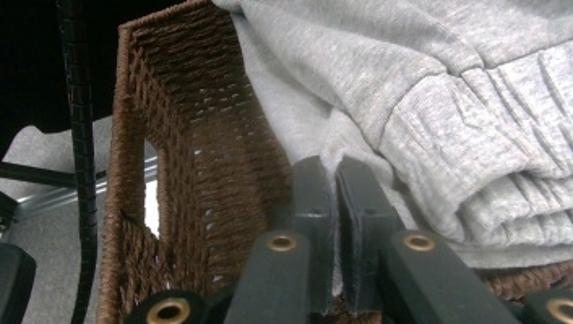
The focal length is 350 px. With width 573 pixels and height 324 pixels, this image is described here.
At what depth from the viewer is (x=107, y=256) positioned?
145mm

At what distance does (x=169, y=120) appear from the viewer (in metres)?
0.294

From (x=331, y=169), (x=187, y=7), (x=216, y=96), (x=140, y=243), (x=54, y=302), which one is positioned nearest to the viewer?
(x=331, y=169)

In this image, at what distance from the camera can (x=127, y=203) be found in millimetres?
173

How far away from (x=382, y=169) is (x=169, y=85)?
0.859 ft

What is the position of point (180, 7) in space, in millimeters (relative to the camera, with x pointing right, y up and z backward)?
(-82, 121, -277)

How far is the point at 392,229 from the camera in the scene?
7.5 centimetres

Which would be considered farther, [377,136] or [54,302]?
[54,302]

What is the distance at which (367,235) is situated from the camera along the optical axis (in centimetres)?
7.5

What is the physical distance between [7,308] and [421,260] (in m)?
0.281

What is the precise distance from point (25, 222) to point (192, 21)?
1.361 m

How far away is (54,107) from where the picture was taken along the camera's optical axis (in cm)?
115.9

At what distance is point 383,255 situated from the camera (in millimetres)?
72

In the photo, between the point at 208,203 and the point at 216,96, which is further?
the point at 216,96

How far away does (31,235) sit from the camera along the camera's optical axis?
1.238m

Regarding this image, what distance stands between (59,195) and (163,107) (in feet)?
4.205

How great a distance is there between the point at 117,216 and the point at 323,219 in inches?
4.68

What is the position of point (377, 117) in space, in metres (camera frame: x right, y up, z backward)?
(0.029, 0.014, -0.111)

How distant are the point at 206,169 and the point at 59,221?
1.206 m

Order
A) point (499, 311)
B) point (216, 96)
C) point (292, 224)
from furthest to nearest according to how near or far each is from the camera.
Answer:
point (216, 96), point (292, 224), point (499, 311)

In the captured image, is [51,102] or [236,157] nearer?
[236,157]

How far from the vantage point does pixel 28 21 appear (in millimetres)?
856

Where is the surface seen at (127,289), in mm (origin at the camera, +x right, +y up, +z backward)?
(-66, -53, -147)
